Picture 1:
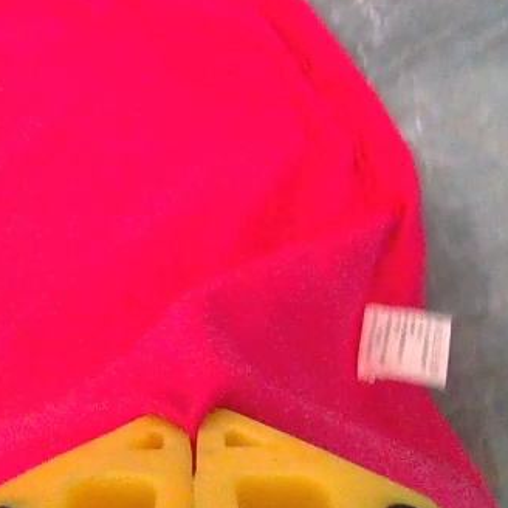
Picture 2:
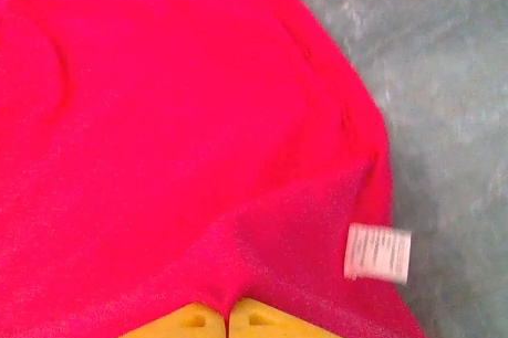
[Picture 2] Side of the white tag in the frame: right.
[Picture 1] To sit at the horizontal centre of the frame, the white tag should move left.
